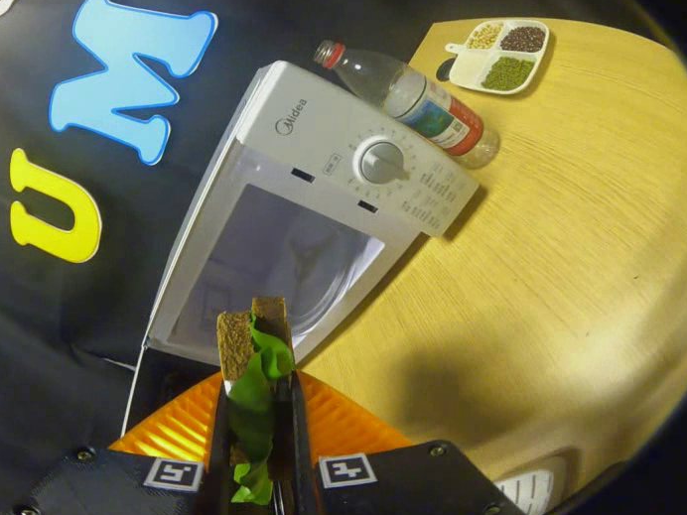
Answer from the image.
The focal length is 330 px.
Which of the white microwave at [312, 175] or the point at [365, 375] is the shorter distance from the camera?
The white microwave at [312, 175]

What's the distance from my viewpoint to the round dial at [381, 162]?
About 24.0 cm

How far into the scene is the orange ridged plate at [346, 423], counting from the camera?
About 9.8 cm

Which is farther out, the point at [324, 206] or the point at [220, 62]?
The point at [220, 62]

i need the depth for the point at [251, 54]
About 42.9 cm

